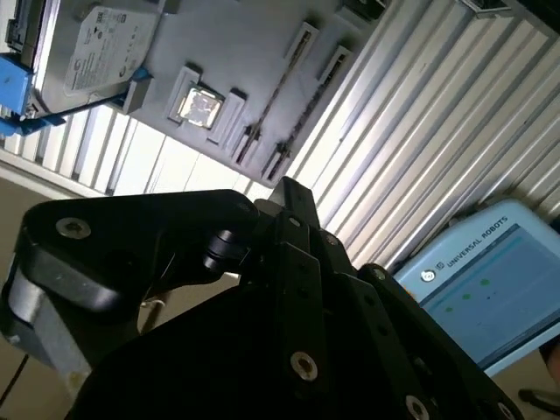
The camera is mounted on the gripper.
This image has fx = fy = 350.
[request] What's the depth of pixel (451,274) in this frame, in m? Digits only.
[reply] 0.402
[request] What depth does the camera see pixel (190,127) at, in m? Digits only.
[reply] 0.349
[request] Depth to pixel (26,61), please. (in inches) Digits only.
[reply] 7.4
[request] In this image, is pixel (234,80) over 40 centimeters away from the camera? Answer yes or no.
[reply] No.
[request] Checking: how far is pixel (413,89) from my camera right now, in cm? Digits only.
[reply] 33.8
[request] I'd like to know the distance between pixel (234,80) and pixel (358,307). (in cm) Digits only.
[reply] 29.2
